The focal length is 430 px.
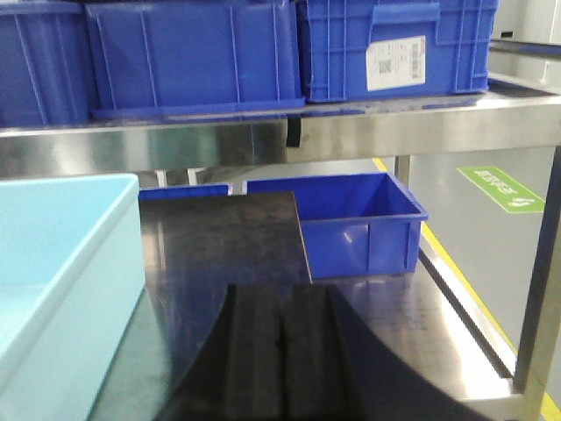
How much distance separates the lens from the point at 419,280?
3.660ft

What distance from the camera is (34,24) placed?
22.72 inches

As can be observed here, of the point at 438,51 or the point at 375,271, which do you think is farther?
the point at 375,271

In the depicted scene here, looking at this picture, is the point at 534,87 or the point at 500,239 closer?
the point at 534,87

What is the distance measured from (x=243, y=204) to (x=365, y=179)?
86.8 centimetres

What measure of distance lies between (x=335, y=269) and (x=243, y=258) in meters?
0.740

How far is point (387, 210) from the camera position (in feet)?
4.361

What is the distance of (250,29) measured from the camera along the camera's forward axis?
0.694 metres

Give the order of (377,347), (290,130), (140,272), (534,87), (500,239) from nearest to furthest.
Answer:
(377,347) → (140,272) → (290,130) → (534,87) → (500,239)

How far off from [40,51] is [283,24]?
1.166 ft

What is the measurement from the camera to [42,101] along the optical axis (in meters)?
0.616

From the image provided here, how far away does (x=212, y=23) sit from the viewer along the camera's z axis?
689mm

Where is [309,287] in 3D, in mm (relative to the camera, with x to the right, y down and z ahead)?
(8, 24, 113)

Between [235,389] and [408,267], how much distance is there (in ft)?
3.724

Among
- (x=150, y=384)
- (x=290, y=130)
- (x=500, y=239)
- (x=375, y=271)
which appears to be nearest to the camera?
(x=150, y=384)

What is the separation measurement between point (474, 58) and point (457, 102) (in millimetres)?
146

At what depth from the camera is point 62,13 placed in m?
0.614

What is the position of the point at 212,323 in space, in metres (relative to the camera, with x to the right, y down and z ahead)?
(-0.054, 0.102, 0.350)

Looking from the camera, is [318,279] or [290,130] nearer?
[290,130]

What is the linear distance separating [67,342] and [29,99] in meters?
0.490

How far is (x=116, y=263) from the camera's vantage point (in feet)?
1.046

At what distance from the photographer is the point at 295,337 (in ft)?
0.308

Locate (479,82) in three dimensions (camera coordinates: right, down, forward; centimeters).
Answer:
(34.3, -19.6, 75.0)
